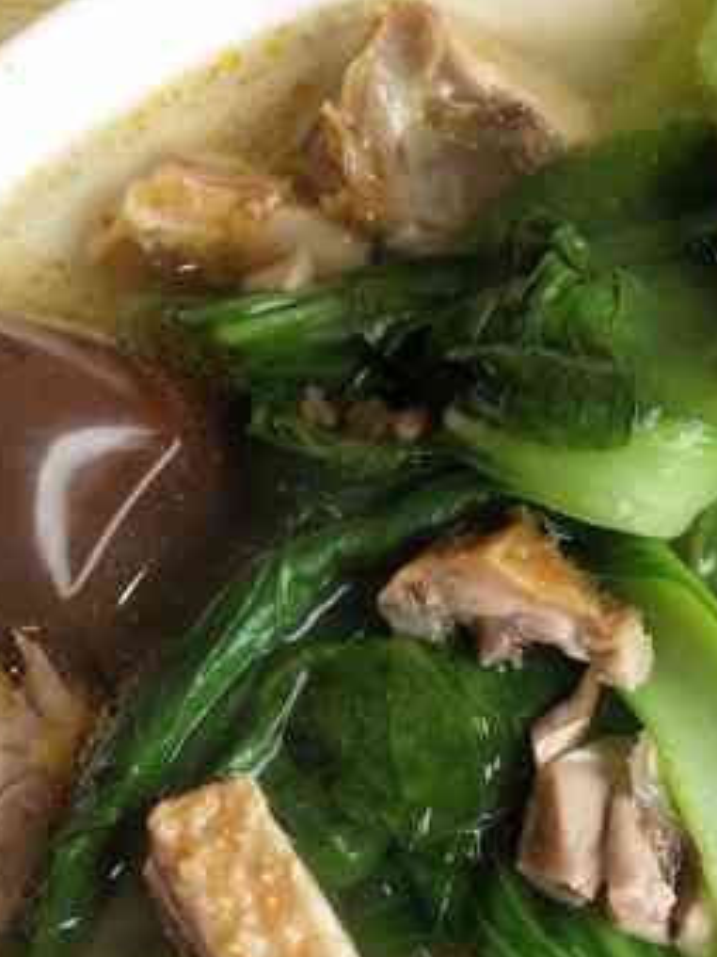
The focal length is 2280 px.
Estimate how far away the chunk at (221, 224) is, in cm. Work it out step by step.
Edges: (130, 179), (359, 265)
Physical size ≈ 2.7 cm
Apparent size = √((359 − 130)² + (265 − 179)²) = 245 px
Depth = focal length × physical size ÷ apparent size = 2280 × 2.7 ÷ 245 = 25.1 cm
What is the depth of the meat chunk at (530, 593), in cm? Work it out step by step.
Edges: (377, 594), (653, 660)
Physical size ≈ 2.8 cm
Apparent size = √((653 − 377)² + (660 − 594)²) = 284 px
Depth = focal length × physical size ÷ apparent size = 2280 × 2.8 ÷ 284 = 22.5 cm
